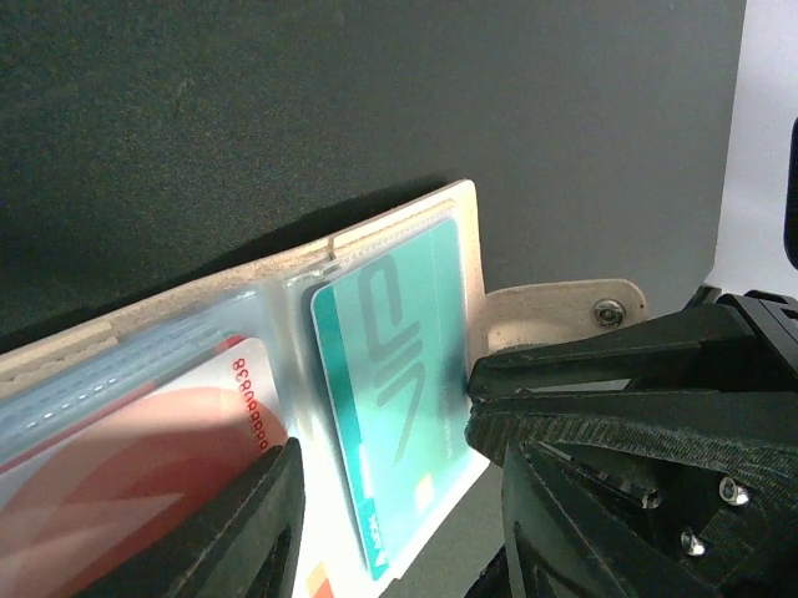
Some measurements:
Suppose someone stood far beyond both objects, looking straight back toward the camera. Which would be nearer to them, the teal credit card at (389, 320) or the stiff credit card at (92, 498)?
the teal credit card
Which way do you tap the teal credit card at (389, 320), left or right in this view, to close the gap between it and the stiff credit card at (92, 498)?
left
In Hebrew reading order, which of the stiff credit card at (92, 498) or the teal credit card at (389, 320) would be read last?
the stiff credit card
